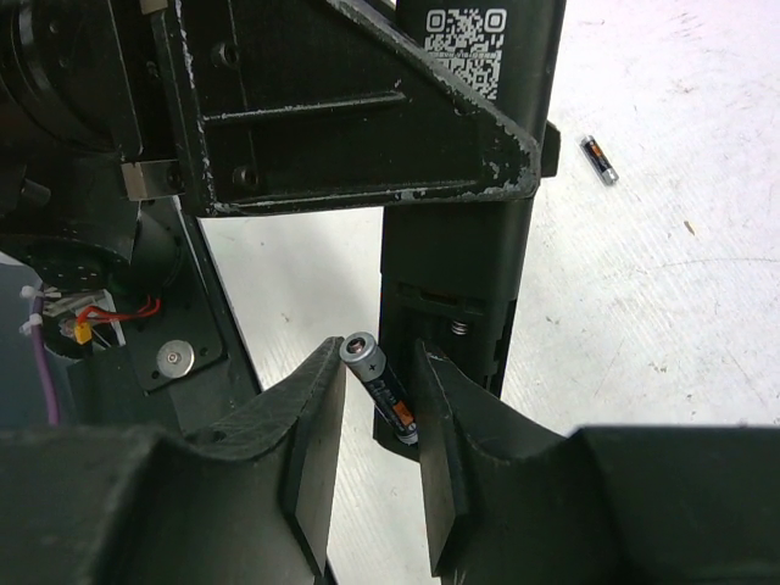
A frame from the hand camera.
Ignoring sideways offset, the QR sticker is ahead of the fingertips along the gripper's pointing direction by 3.1 centimetres.
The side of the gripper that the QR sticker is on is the right.
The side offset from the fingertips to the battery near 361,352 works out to 0.4 centimetres left.
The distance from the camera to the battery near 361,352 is 12.9 centimetres.
